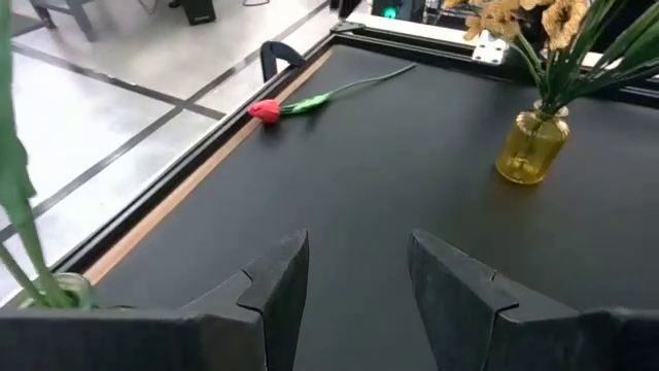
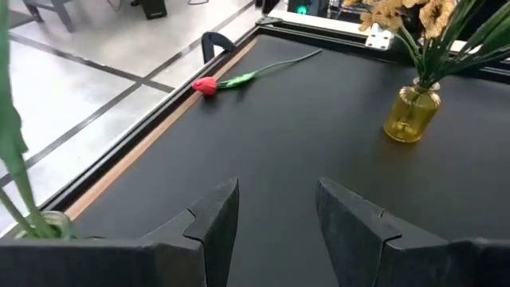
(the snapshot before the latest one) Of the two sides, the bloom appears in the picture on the right.
